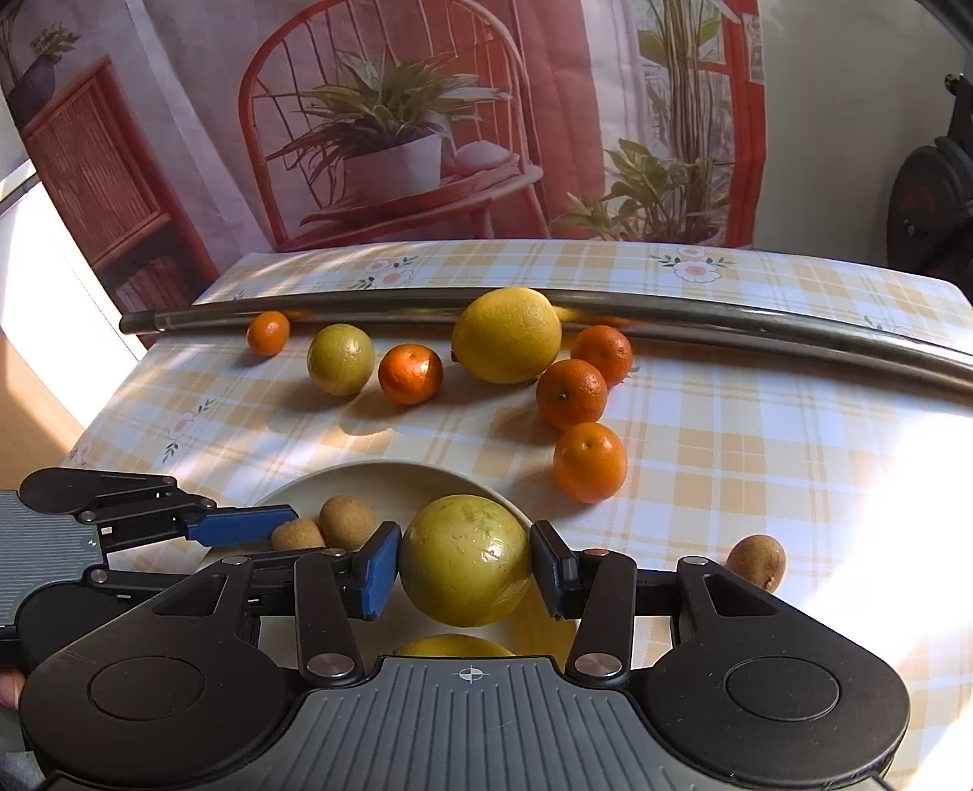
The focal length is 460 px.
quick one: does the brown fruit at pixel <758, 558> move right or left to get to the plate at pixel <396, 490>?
left

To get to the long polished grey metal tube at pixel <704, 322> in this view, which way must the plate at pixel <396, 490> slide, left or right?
right

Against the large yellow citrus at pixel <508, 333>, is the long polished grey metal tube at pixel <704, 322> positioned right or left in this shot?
right

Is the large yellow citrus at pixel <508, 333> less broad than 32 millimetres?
no

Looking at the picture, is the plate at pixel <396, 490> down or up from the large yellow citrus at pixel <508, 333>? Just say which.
down

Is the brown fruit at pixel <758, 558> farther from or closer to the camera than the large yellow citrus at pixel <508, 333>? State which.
closer

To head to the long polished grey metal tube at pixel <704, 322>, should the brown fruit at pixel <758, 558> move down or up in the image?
up

